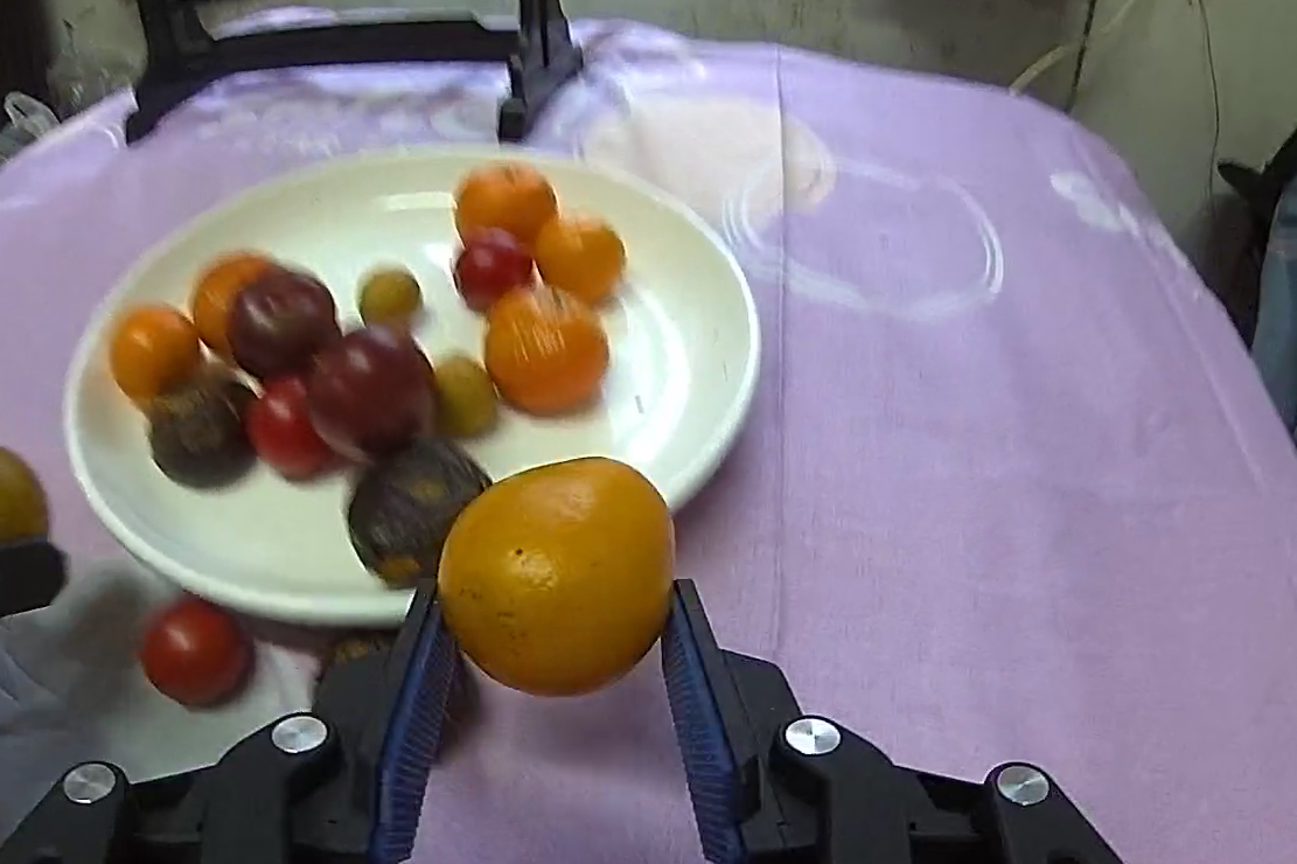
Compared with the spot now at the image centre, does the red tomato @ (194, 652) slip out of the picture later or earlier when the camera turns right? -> earlier
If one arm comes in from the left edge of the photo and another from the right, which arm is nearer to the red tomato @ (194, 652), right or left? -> left
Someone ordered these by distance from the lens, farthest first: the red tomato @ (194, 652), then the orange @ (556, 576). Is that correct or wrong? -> correct
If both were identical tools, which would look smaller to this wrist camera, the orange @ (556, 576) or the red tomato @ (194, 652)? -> the red tomato
